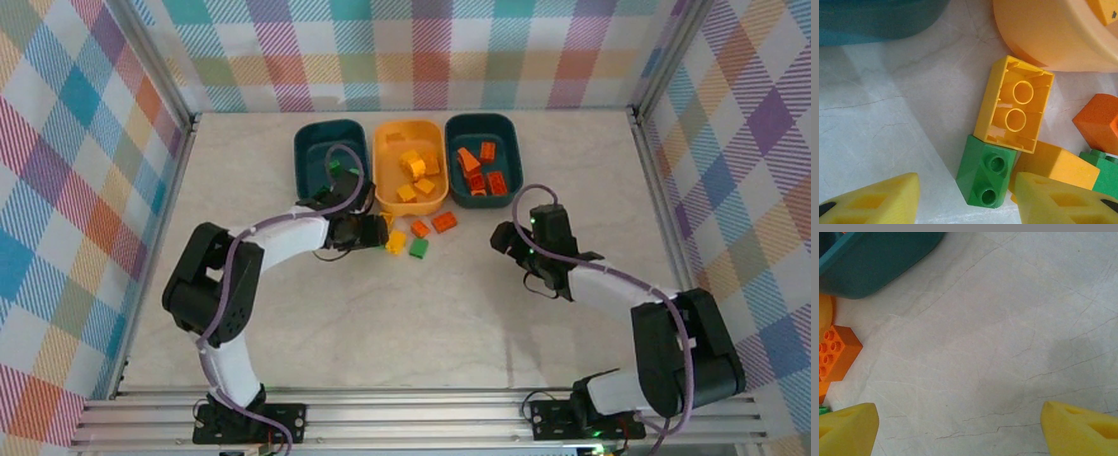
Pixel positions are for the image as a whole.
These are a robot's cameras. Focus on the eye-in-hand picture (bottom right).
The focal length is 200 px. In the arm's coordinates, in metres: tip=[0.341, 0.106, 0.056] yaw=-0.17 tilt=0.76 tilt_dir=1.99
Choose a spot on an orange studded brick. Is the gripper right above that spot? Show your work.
Orange studded brick: pixel (834, 353)
Where the gripper would land: (990, 398)
Error right in the image ≈ -0.143 m
Error up in the image ≈ 0.035 m
Image right, in the arm's axes = (cos(yaw), sin(yaw)) = (cos(-0.17), sin(-0.17)) = (0.986, -0.169)
Image up, in the arm's axes = (-sin(yaw), cos(yaw)) = (0.169, 0.986)
Move = error right × image right + error up × image up = -0.143 × (0.986, -0.169) + 0.035 × (0.169, 0.986) = (-0.135, 0.059) m
New position = tip + move = (0.341, 0.106) + (-0.135, 0.059) = (0.206, 0.165) m
Distance to move = √((-0.135)² + 0.059²) = 0.147 m
Lined up (within 0.02 m)? 0.147 ≥ 0.02, so no
